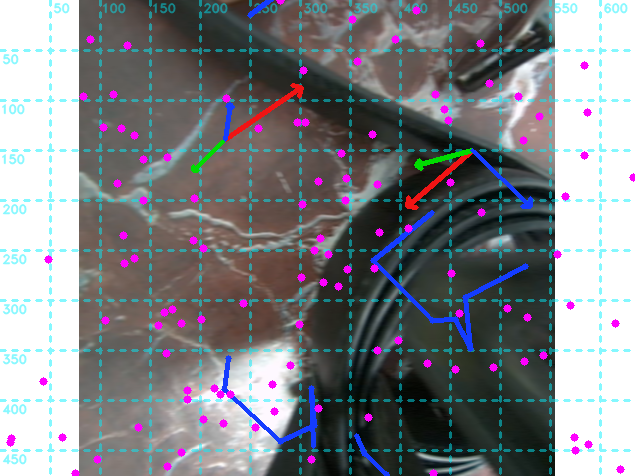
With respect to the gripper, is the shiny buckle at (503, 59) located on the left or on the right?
right
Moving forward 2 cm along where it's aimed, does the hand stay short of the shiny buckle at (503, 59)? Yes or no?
Yes.
